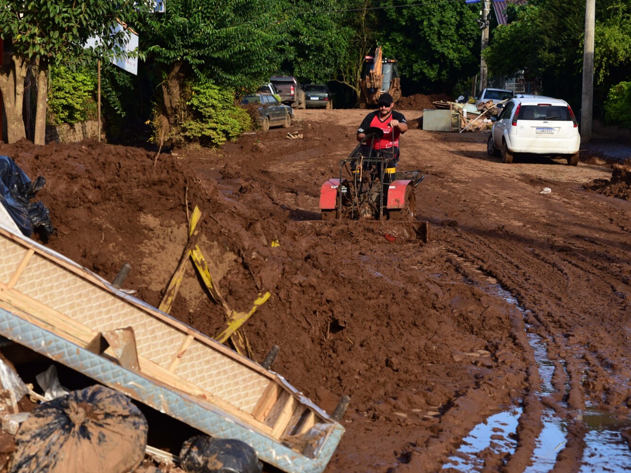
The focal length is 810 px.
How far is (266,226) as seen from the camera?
8.32 meters

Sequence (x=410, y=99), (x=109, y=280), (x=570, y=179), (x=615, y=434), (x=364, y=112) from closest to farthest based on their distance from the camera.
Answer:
(x=615, y=434) → (x=109, y=280) → (x=570, y=179) → (x=364, y=112) → (x=410, y=99)

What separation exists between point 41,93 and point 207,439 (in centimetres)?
1091

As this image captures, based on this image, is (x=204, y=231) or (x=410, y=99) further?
(x=410, y=99)

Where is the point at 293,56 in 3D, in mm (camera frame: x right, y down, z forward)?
(-1294, -10418, 46405)

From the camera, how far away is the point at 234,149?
24475mm

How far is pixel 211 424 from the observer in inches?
176

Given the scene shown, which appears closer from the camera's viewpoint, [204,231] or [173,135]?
[204,231]

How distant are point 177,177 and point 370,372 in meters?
2.42

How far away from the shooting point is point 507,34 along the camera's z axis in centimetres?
3891

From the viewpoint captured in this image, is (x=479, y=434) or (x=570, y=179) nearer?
(x=479, y=434)

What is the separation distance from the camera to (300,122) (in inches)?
1268

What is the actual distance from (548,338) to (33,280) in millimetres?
4748

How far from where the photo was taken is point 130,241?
22.1 ft

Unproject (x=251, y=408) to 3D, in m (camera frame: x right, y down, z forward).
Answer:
(-0.41, 1.08, 5.08)

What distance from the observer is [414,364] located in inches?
268

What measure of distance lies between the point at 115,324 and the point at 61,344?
654 mm

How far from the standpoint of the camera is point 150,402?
4.39 metres

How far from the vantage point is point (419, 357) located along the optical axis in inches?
275

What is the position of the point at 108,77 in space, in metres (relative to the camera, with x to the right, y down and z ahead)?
(-6.37, -4.87, 24.39)

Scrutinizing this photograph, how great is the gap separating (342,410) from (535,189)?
1338 centimetres

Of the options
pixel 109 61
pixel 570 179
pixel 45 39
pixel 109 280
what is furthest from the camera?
pixel 570 179

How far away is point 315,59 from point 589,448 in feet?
144
